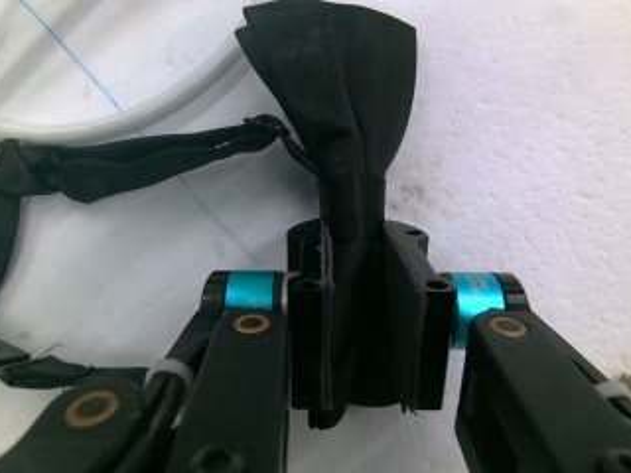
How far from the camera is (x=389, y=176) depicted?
0.384 ft

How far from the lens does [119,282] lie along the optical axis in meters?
0.118

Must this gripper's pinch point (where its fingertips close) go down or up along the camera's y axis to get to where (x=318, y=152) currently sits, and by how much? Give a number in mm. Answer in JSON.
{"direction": "up", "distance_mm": 24}

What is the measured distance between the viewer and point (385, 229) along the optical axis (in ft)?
0.291

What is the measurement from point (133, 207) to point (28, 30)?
2.60 inches

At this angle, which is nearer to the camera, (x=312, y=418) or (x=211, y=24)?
(x=312, y=418)

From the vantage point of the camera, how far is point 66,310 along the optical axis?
4.65 inches

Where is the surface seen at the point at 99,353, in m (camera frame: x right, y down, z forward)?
(-0.059, 0.032, 0.116)

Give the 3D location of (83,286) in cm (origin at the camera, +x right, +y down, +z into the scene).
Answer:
(-6.5, 1.4, 11.9)

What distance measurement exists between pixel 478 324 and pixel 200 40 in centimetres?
10.8

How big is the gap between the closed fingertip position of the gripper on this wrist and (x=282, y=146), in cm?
3.7

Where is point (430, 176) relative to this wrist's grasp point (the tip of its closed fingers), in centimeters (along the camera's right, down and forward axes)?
(2.3, -2.4, 0.3)

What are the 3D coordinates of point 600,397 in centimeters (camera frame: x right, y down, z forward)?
(3.6, 2.0, 5.4)

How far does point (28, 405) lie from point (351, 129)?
114 millimetres

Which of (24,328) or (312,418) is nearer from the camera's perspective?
(312,418)

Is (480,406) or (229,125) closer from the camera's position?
(480,406)

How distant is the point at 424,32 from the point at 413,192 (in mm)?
47

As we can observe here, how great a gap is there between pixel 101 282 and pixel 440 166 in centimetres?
9.9

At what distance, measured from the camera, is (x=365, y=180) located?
0.282 ft

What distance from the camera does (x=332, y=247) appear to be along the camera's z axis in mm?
85

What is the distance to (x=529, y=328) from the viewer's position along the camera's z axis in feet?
0.223

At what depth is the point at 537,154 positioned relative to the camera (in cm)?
11.5

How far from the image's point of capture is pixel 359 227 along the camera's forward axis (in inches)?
3.34

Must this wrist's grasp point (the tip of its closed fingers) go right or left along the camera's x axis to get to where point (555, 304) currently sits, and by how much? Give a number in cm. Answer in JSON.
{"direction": "right", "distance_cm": 5.3}

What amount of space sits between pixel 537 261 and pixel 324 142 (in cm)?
6.7
